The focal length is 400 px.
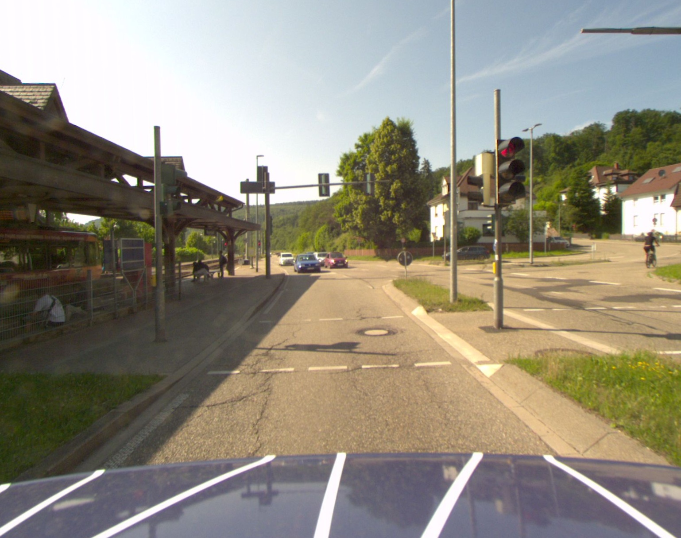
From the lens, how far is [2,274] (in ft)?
59.2

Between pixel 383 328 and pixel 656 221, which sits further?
pixel 656 221

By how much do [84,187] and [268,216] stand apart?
586 inches

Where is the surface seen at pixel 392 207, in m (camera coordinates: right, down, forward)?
(5.91, -7.05, 45.76)

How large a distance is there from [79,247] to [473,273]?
77.2ft

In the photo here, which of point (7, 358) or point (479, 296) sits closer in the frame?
point (7, 358)

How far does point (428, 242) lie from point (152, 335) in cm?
4464

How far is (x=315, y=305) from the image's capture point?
12482mm

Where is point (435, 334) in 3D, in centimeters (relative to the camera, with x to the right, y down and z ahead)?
(191, 129, 808)

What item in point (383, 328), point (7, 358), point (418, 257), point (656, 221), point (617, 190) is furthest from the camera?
point (617, 190)

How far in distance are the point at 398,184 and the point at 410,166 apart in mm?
3276

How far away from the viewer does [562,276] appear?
2133cm

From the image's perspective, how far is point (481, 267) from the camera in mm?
31941

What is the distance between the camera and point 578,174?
70334 mm

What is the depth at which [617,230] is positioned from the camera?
71321 mm

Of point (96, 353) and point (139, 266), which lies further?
point (139, 266)

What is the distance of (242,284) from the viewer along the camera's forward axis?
2036 cm

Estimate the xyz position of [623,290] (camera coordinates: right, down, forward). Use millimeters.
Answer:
(9792, 735, 13918)

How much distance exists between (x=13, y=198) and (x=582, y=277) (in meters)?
22.0

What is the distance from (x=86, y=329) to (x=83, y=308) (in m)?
0.51

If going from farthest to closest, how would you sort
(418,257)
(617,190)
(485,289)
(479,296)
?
(617,190) → (418,257) → (485,289) → (479,296)

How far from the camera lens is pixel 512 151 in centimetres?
678

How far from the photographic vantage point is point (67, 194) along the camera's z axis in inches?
308
